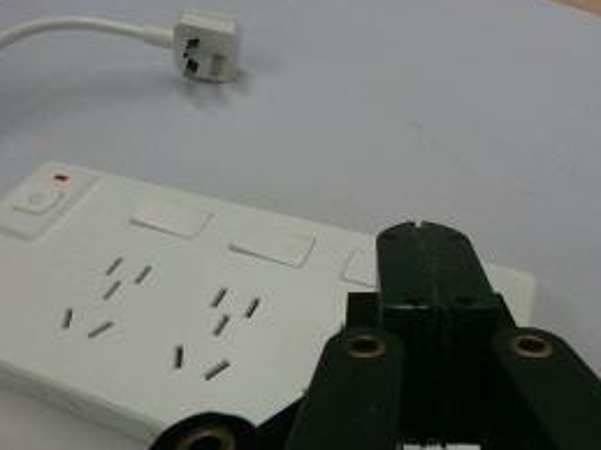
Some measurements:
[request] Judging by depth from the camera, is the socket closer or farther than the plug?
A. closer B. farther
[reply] A
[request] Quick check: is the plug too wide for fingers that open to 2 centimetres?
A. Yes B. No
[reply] A
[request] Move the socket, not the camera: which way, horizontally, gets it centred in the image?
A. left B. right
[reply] B
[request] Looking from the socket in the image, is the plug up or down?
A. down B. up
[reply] B
